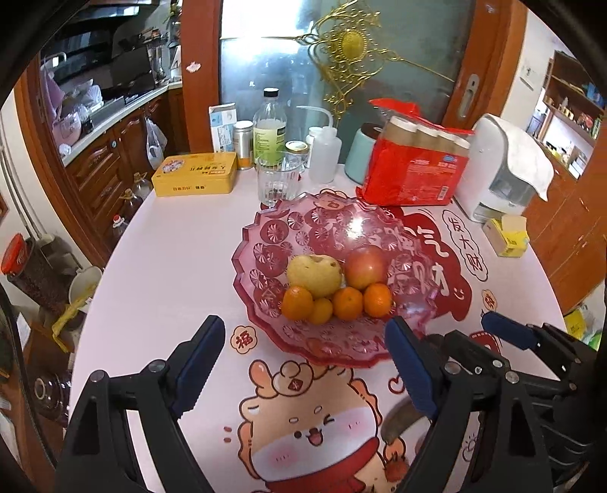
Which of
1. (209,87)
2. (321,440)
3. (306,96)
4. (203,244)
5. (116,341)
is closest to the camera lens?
(321,440)

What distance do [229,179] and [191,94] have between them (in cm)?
26.1

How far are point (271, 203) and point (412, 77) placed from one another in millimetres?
486

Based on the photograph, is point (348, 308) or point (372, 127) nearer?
point (348, 308)

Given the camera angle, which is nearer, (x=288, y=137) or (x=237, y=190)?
(x=237, y=190)

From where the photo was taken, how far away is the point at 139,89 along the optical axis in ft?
3.538

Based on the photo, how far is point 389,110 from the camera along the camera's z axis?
0.343 meters

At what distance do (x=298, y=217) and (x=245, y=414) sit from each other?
0.967 feet

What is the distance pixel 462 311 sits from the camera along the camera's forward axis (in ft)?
1.118

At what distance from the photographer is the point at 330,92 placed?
0.472 meters

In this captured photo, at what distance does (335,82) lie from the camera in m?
0.442

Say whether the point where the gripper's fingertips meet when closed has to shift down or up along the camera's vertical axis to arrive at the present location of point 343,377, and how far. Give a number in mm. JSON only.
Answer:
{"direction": "down", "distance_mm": 118}

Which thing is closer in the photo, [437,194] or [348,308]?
[348,308]

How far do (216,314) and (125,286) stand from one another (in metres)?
0.174

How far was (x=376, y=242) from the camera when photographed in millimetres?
370

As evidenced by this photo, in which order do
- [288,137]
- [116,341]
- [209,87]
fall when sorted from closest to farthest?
[116,341] → [209,87] → [288,137]

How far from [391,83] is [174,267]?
626mm

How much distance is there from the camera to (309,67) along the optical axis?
41.6cm

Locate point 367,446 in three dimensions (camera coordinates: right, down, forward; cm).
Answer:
(8.0, 23.2, 20.8)

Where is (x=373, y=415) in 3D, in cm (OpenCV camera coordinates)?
(9.0, 20.0, 23.4)

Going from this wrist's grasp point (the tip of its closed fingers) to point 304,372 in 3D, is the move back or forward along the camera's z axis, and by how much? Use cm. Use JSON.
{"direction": "forward", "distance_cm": 13.5}

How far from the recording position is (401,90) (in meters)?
0.442

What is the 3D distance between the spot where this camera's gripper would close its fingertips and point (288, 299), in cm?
13.7

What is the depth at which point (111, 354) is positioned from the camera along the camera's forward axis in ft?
0.758

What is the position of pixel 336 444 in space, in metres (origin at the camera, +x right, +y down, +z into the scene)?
(0.041, 0.223, 0.209)

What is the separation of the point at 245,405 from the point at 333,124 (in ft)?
2.033

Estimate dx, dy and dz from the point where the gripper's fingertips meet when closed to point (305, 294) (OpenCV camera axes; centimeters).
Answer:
(0.5, 0.9, 14.2)
